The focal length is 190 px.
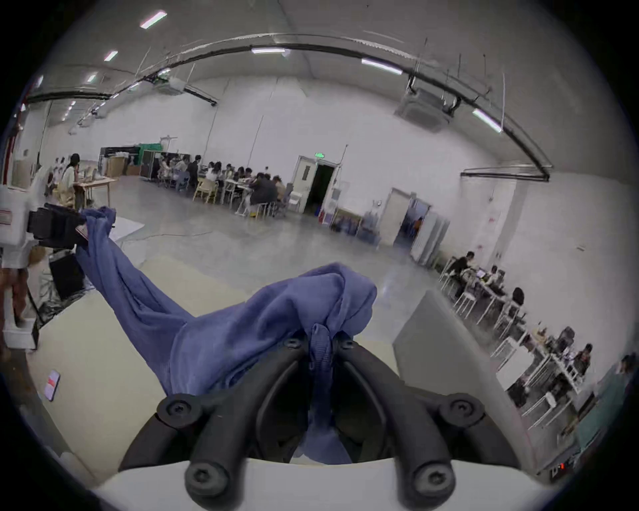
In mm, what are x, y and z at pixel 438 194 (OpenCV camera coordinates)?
(4539, -2358, 6075)

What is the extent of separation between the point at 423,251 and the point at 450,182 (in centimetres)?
307.3

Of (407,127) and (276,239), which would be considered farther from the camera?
(407,127)

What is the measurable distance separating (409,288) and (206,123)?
32.582 ft

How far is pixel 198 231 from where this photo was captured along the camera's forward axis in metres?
2.99

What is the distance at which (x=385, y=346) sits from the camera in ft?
3.91

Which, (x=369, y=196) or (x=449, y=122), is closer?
(x=449, y=122)

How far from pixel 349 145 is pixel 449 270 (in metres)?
5.24

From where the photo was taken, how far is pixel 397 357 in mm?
1063

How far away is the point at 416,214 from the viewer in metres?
6.91

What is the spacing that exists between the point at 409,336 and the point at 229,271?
6.977ft

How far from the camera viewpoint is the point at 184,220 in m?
3.17

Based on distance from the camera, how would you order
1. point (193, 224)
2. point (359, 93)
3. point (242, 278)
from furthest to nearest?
point (359, 93) → point (193, 224) → point (242, 278)

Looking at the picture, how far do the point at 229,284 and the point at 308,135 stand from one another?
6.26m

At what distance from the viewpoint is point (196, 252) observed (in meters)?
2.36

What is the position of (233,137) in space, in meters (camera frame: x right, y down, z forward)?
(-3.526, -4.838, 6.282)

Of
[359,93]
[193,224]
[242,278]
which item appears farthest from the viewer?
[359,93]

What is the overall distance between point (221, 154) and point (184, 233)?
18.784ft

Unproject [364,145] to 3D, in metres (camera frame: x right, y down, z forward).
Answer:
(1.618, -3.959, 5.945)

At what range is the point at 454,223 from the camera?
627.8cm

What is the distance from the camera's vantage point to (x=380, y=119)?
5.51 m

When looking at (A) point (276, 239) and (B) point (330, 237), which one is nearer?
(A) point (276, 239)

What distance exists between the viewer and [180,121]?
5.99m
